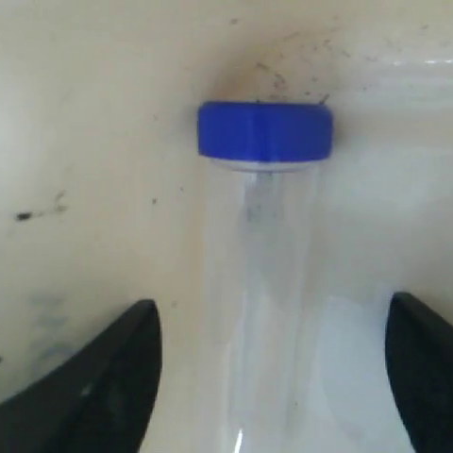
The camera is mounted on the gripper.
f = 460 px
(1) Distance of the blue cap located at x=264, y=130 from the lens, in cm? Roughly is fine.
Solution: about 10 cm
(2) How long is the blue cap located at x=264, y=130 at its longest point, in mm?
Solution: about 31 mm
